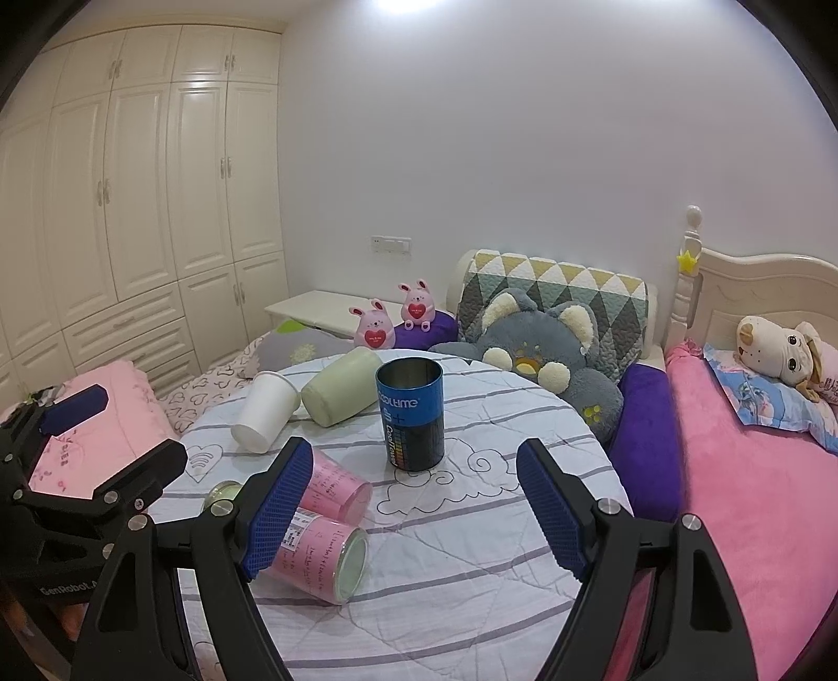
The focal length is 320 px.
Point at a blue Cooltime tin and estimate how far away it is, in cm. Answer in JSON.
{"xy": [420, 391], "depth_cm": 29.0}
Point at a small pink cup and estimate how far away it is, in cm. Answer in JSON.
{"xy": [339, 495], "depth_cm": 24.6}
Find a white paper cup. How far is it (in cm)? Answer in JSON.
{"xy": [272, 401], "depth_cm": 36.7}
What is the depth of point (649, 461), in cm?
47.4
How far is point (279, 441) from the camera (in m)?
0.373
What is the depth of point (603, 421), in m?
0.715
